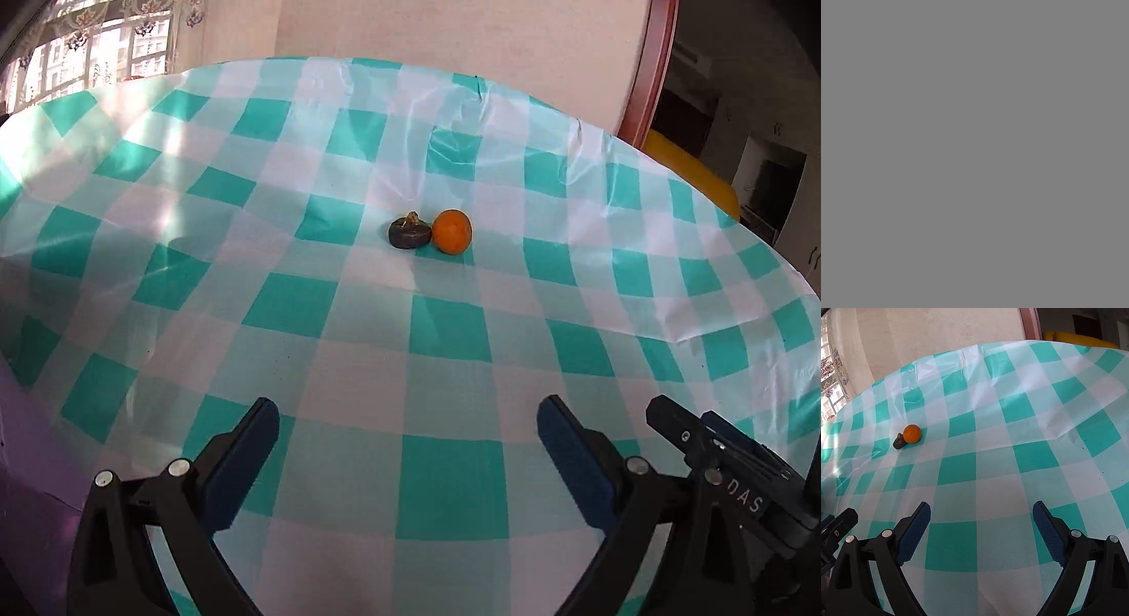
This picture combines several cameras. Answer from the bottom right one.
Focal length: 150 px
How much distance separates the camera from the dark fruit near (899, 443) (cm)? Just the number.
29
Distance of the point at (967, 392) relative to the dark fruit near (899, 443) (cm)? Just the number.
19
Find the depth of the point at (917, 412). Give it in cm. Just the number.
33
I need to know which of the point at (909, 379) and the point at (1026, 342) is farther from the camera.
point at (909, 379)
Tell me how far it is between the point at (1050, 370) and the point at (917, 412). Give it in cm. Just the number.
32
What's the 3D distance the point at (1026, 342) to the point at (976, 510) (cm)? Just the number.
35
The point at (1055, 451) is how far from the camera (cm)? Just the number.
19
